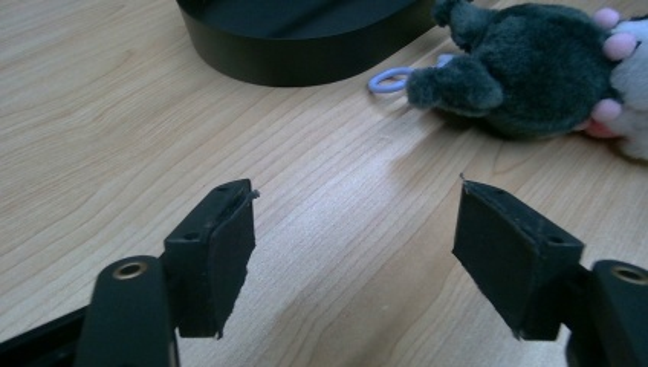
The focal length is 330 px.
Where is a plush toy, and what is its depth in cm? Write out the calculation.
Pixel: (528, 80)
Endpoints: (443, 66), (610, 74)
Size in pixels = sqrt((610 - 443)^2 + (74 - 66)^2) = 167 px
True size ≈ 6.8 cm
Depth = focal length * true size / size in pixels = 330 * 6.8 / 167 = 13.4 cm
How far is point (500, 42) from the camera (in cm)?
14.7
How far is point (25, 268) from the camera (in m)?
0.133
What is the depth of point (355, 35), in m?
0.181
